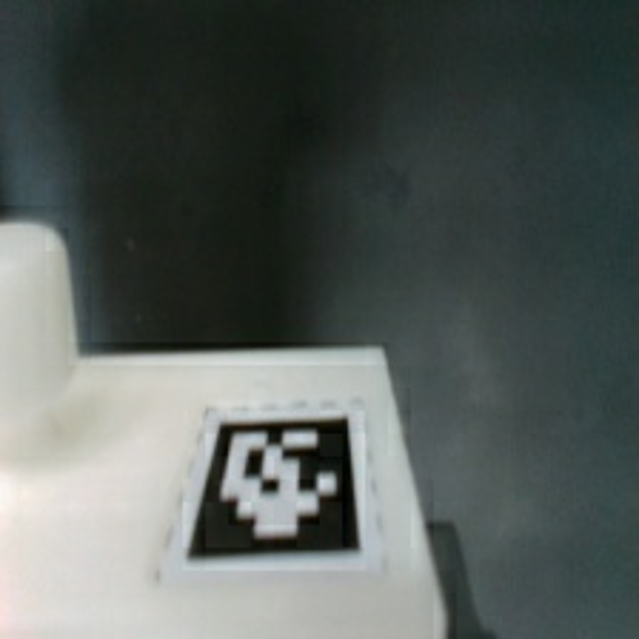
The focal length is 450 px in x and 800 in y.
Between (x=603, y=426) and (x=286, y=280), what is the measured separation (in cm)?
10.3

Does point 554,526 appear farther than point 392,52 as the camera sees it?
Yes

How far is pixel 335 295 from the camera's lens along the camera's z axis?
13.2 cm

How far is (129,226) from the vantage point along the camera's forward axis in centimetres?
12.7

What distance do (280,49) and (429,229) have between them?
5.0 centimetres

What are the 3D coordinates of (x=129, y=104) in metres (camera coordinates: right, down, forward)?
(-0.051, -0.031, 0.120)

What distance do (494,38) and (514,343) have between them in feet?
0.167

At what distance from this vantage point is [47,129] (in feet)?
0.396

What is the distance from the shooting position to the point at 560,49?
0.118m

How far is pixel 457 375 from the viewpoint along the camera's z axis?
0.139 meters

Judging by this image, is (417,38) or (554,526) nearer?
(417,38)

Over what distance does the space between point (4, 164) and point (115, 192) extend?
0.030 meters

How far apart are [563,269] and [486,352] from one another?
25 millimetres

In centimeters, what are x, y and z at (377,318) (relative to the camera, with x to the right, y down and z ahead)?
(1.6, 0.1, 13.4)

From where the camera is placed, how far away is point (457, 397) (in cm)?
14.0

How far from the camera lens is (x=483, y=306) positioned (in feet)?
0.440

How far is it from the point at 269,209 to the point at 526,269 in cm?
7.5

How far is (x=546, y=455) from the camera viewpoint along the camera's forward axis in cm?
14.5

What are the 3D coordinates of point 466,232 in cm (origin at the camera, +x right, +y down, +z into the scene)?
(4.1, -1.3, 12.9)

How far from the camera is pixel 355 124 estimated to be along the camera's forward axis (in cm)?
12.2
